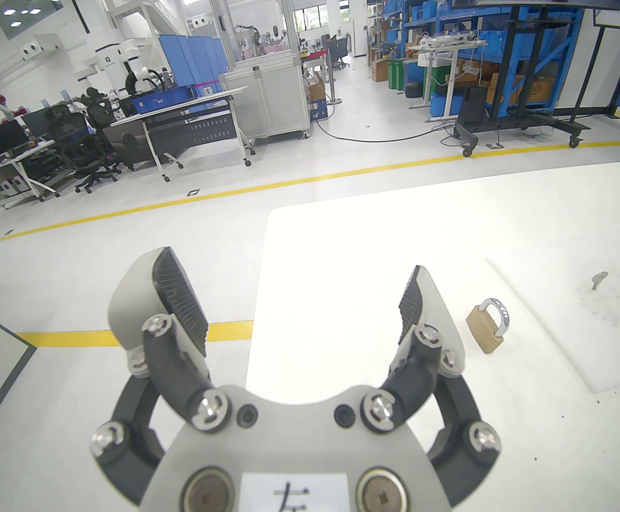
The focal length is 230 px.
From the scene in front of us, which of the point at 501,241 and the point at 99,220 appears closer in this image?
the point at 501,241

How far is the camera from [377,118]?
340.0 cm

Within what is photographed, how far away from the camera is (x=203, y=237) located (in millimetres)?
1902

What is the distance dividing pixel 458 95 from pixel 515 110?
742 mm

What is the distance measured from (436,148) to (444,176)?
2.007ft

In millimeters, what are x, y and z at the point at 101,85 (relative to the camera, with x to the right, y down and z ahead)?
(-3158, -2706, 3347)

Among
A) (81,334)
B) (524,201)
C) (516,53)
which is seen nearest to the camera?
(524,201)

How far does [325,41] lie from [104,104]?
4.96 meters

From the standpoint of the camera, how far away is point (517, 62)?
2.21 meters

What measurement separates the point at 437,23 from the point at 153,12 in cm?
524.2

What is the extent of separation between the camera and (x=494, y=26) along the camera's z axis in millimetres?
2405

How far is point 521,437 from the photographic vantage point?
0.20 metres

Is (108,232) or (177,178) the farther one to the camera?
(177,178)

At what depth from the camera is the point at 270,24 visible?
2.75 m

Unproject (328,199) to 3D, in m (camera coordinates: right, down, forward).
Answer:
(0.230, -0.499, 2.018)

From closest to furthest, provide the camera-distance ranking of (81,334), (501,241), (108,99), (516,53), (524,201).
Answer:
(501,241), (524,201), (81,334), (516,53), (108,99)

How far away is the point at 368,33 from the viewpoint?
5.87m

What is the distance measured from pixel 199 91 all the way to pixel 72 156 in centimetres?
236.7

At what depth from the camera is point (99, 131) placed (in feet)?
11.11

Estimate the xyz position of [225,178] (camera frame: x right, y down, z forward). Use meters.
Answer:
(-0.887, -0.907, 2.666)

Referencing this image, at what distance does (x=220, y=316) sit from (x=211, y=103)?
272.9 cm

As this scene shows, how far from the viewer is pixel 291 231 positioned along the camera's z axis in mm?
457

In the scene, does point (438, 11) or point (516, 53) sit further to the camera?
point (438, 11)
